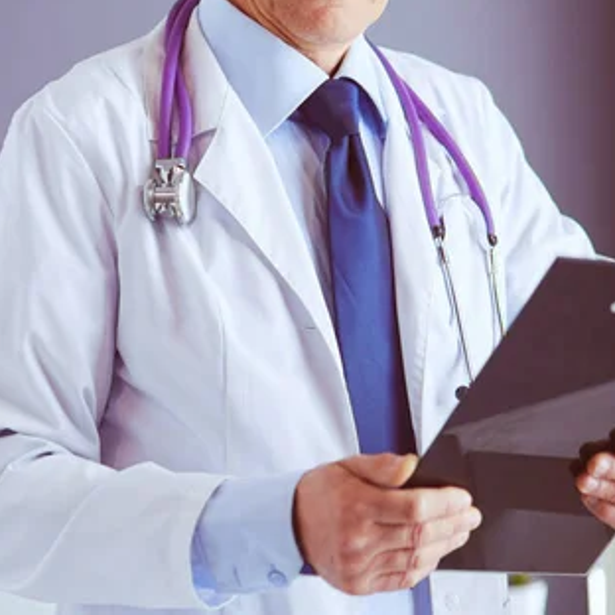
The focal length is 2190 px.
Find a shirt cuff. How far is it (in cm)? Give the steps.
Pixel: (247, 539)
Edges: (209, 604), (284, 474)
Size in the image = sqrt((284 - 209)**2 + (604 - 474)**2) = 150 px
True size ~ 9.9 cm
Depth = focal length * true size / size in the image = 2190 * 9.9 / 150 = 144.5 cm
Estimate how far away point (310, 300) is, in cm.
160.5
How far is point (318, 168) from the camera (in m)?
1.68
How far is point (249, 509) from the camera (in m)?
1.44
